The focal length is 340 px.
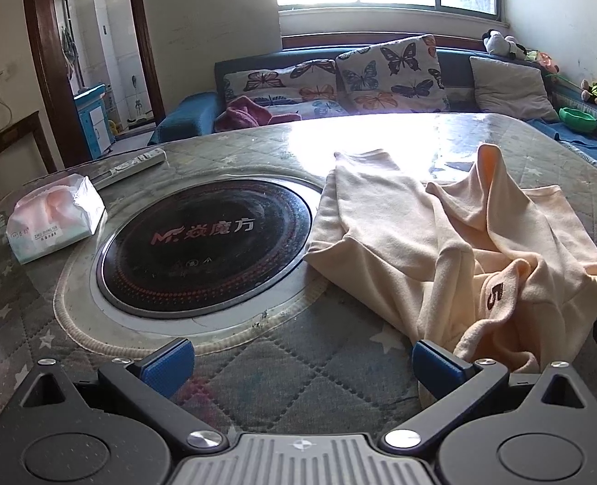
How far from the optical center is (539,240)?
0.703 feet

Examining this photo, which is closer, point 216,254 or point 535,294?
point 535,294

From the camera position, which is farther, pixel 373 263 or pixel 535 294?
pixel 373 263

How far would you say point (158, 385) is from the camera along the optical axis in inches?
4.11

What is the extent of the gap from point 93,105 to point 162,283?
10.903 ft

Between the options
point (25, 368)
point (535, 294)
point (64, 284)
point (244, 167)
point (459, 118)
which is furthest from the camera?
point (459, 118)

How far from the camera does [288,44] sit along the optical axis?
203.5cm

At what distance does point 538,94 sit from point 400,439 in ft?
8.166

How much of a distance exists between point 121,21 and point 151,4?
2.486 m

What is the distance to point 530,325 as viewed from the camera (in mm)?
145

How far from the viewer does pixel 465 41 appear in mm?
2075

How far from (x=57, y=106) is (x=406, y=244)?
255.2 centimetres

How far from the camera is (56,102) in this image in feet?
5.851

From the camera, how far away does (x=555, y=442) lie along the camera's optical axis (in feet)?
0.149

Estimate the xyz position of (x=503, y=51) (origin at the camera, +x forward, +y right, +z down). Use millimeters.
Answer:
(1763, 1399, -1344)

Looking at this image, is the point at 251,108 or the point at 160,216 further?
the point at 251,108

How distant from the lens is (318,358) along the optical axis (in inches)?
8.07

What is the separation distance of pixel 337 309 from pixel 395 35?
253.5 centimetres

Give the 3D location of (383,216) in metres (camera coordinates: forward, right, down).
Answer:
(0.307, 0.078, -0.024)

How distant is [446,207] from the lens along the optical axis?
0.302m

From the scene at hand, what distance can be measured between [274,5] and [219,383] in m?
2.083

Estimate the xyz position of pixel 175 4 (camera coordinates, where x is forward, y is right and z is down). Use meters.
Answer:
(1.551, -0.725, -1.410)

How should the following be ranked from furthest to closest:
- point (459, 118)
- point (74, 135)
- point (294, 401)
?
point (74, 135), point (459, 118), point (294, 401)
